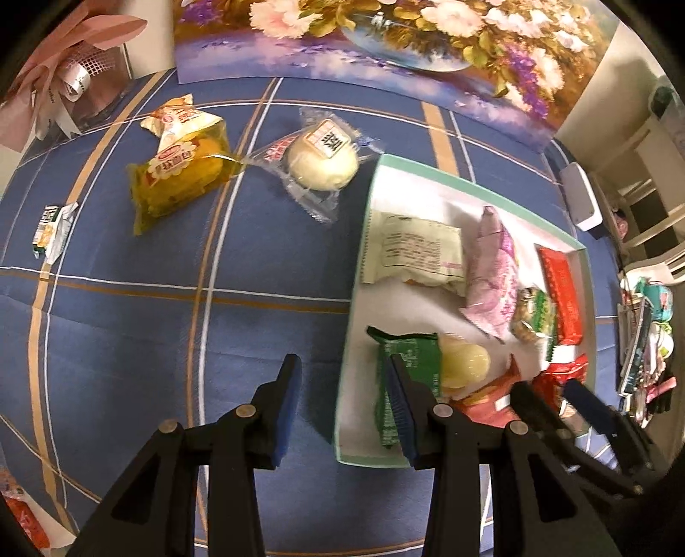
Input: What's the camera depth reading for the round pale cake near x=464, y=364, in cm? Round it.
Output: 16cm
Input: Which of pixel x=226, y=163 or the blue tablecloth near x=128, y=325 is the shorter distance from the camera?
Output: the blue tablecloth near x=128, y=325
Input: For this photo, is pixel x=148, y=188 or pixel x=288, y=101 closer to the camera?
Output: pixel x=148, y=188
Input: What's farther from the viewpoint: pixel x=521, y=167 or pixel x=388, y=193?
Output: pixel x=521, y=167
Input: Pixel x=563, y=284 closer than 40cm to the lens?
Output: yes
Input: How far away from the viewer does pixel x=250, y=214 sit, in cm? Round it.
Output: 20cm
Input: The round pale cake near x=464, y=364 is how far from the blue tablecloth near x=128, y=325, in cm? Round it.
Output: 25cm
